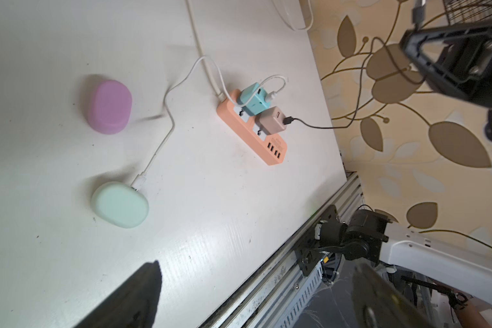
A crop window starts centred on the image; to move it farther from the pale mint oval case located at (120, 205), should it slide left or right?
right
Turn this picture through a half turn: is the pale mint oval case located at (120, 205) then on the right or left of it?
right
